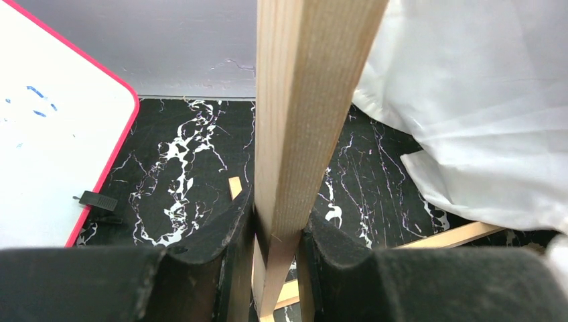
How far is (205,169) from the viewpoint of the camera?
1.173 feet

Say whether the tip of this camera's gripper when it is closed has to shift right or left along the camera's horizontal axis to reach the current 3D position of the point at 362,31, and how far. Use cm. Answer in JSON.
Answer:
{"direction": "right", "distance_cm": 1.7}

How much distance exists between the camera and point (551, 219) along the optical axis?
25.9cm

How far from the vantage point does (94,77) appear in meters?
0.309

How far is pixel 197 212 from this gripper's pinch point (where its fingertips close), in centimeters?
20.0

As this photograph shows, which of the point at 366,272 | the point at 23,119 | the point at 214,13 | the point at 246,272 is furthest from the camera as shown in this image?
the point at 214,13

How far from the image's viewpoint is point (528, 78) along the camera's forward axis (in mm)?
266

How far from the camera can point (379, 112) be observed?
16.32 inches

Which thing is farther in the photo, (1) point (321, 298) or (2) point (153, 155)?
(2) point (153, 155)

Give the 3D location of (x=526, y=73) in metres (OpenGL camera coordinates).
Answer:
(0.231, 0.084, -0.266)

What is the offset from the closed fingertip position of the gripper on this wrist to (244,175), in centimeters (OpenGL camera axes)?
(-4.0, 0.3, -20.8)

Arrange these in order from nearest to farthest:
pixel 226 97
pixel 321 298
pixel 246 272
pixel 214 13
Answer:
pixel 321 298 → pixel 246 272 → pixel 214 13 → pixel 226 97

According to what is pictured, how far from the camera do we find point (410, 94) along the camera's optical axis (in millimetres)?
361

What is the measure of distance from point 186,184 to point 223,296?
0.966 feet

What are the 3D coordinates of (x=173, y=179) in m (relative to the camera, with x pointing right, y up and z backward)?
(-0.127, -0.019, -0.346)

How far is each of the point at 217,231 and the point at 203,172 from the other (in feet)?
0.893

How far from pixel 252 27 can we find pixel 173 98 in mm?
153

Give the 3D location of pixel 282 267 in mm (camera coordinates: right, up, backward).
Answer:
(2, -50, -138)

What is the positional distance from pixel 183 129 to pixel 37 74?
0.162 metres

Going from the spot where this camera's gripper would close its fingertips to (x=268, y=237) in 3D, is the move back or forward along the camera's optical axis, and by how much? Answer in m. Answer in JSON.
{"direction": "back", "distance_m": 0.039}

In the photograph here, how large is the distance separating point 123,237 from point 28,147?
119mm

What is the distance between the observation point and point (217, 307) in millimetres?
62

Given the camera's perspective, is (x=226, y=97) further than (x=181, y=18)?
Yes

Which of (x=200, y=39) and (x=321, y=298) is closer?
(x=321, y=298)

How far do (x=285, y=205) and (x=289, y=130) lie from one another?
0.032 m

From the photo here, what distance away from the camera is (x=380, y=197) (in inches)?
14.00

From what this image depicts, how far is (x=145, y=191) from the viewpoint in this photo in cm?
33.4
